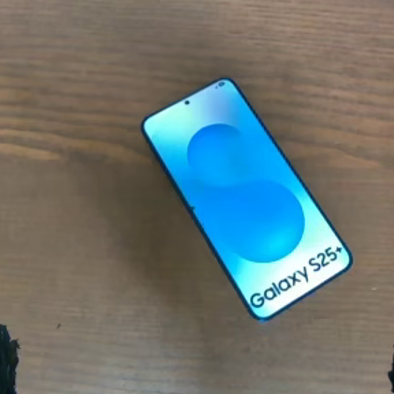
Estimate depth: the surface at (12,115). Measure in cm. 32.5 cm
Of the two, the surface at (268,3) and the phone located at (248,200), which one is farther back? the surface at (268,3)
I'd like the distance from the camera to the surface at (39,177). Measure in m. 0.310 m
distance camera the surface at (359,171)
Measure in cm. 30.9 cm
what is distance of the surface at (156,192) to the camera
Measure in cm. 30.6 cm
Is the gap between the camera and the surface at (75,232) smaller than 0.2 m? no
